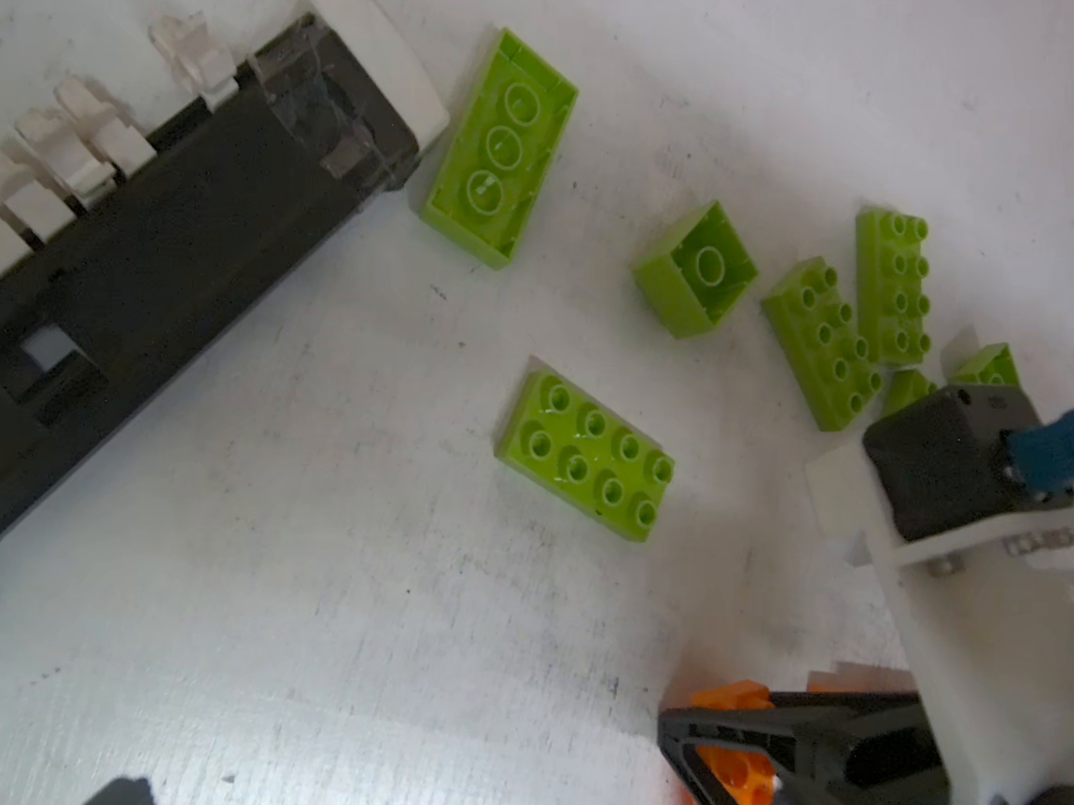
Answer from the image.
In this image, the depth of the lime brick at 568,446 is roughly 8 in.
